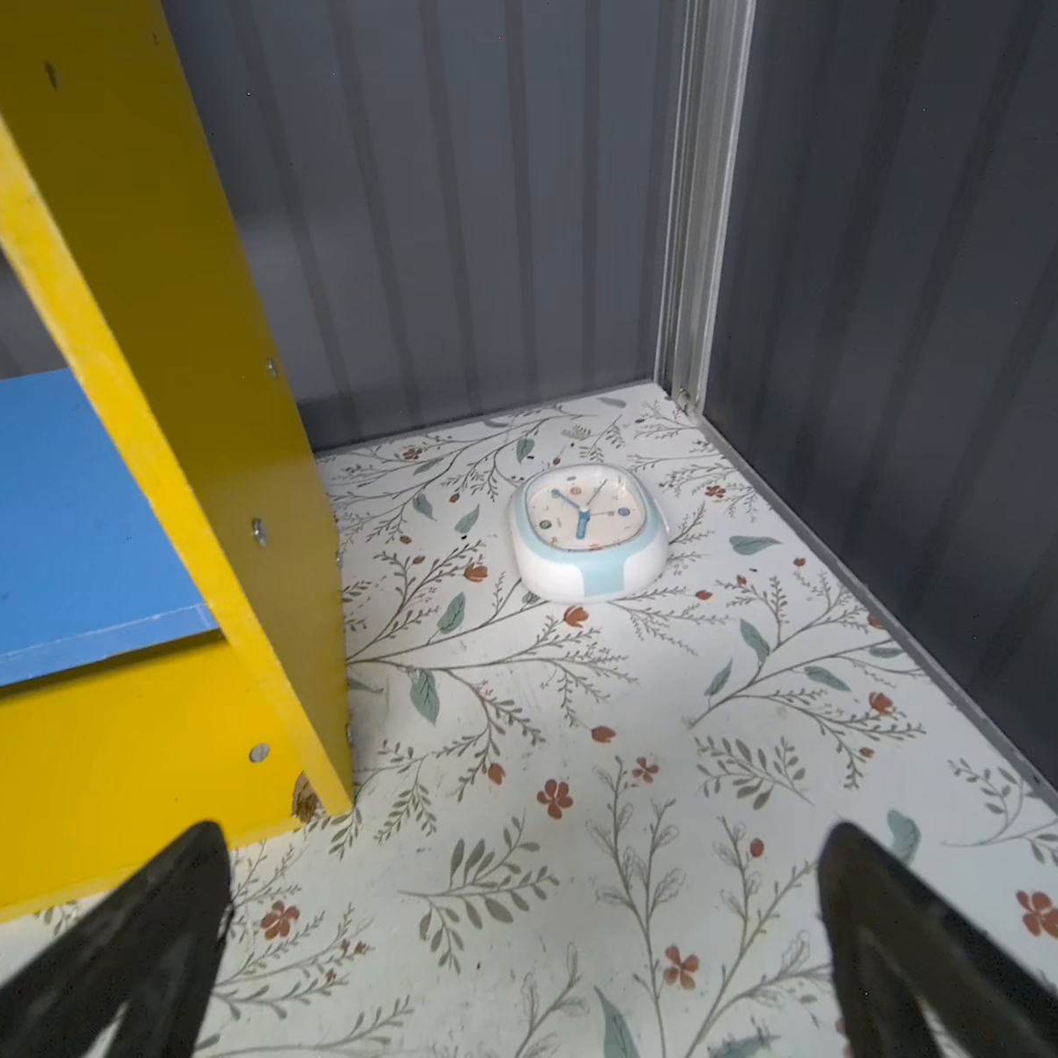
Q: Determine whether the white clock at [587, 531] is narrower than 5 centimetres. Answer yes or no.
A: no
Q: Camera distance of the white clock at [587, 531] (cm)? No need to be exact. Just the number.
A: 37
